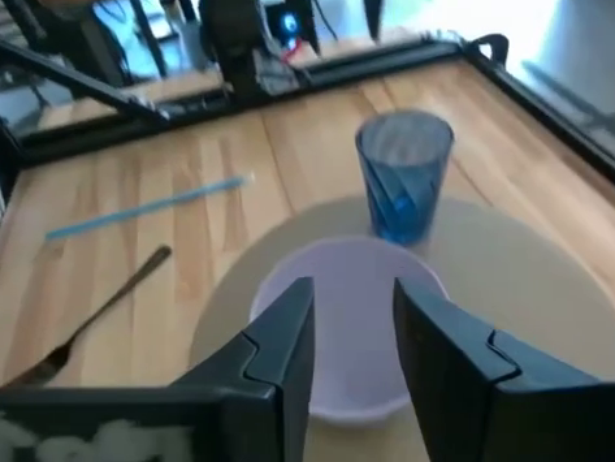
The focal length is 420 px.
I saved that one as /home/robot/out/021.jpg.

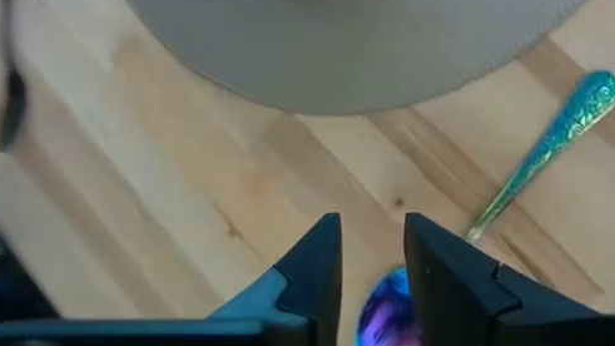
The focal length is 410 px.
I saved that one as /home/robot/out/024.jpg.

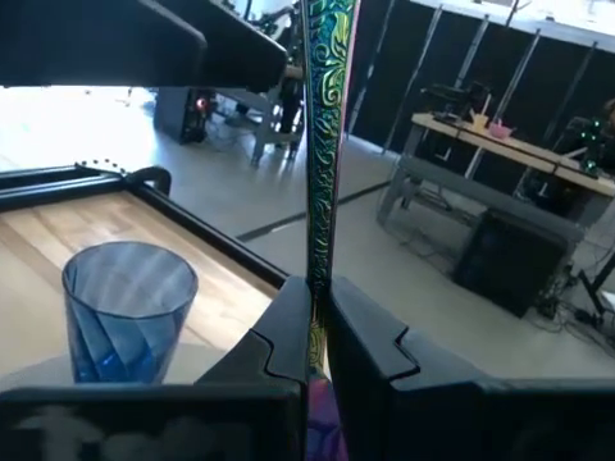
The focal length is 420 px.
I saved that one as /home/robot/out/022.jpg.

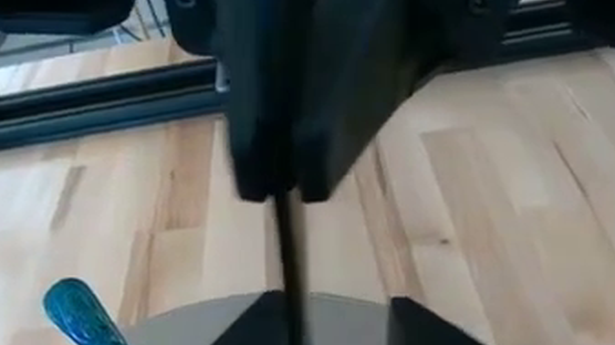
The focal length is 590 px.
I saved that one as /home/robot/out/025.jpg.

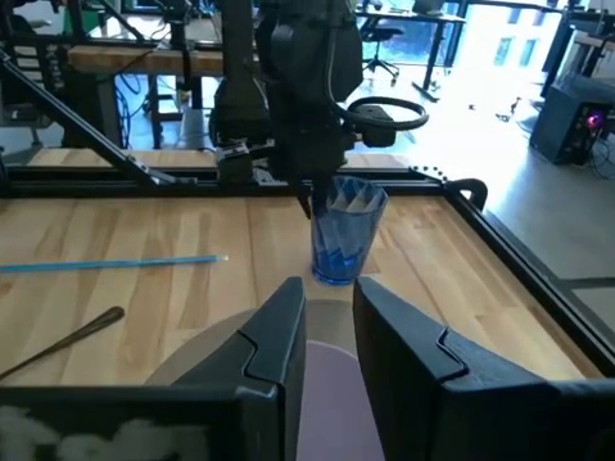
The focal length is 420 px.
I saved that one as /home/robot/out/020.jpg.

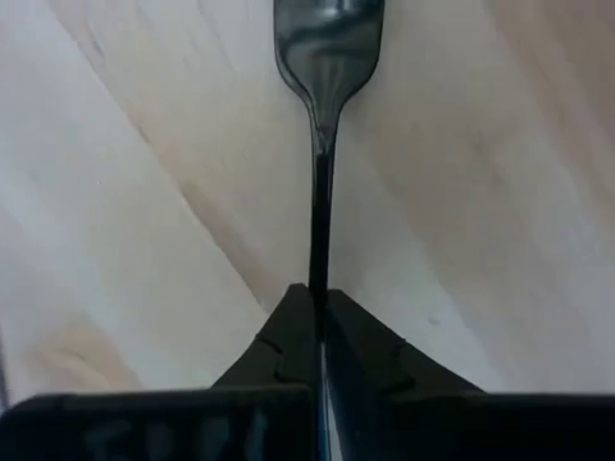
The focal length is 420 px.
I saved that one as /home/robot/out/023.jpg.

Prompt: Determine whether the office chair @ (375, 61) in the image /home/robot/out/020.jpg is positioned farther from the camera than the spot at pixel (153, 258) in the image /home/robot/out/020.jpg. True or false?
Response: True

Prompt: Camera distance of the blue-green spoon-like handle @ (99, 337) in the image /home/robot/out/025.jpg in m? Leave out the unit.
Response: 0.232

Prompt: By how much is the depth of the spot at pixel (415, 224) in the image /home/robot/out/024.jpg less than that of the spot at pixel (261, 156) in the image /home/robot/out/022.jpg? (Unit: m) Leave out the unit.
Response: 3.628

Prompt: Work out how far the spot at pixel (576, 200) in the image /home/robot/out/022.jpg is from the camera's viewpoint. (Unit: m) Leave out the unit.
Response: 2.549

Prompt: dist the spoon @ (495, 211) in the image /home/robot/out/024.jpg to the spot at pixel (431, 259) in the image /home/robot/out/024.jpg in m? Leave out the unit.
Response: 0.159

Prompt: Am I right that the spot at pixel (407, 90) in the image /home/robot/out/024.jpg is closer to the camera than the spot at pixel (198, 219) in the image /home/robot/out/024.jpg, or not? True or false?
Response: True

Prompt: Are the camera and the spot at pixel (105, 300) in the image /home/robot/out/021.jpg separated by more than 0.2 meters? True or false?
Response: True

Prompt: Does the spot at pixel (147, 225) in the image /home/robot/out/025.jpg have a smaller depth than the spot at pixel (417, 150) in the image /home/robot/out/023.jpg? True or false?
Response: False

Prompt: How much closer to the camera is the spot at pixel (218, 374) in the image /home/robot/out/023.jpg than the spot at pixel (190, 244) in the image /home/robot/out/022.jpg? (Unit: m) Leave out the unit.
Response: 0.431

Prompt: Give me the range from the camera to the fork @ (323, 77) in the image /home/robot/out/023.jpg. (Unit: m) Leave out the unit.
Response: 0.101

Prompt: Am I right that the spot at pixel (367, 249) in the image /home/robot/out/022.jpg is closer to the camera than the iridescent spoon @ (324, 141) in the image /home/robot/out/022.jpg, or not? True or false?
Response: False

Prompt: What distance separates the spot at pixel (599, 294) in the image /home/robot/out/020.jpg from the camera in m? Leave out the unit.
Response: 1.899

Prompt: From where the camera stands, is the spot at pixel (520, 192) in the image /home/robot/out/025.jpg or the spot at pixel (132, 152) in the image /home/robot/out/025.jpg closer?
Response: spot at pixel (520, 192) in the image /home/robot/out/025.jpg

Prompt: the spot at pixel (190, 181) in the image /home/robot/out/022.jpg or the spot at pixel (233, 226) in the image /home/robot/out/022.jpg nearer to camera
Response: spot at pixel (233, 226) in the image /home/robot/out/022.jpg

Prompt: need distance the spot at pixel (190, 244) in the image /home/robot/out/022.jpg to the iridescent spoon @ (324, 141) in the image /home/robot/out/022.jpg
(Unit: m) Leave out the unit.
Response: 0.494

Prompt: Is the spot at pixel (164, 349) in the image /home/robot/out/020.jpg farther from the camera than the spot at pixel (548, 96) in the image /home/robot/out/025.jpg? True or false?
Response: False

